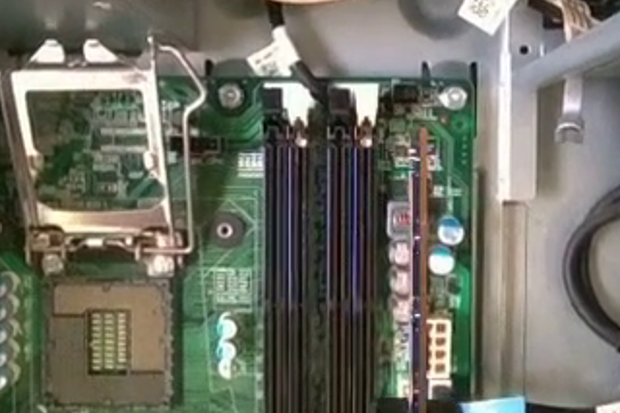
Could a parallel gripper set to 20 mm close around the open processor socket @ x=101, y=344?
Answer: No.
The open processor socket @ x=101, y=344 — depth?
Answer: 248 mm.
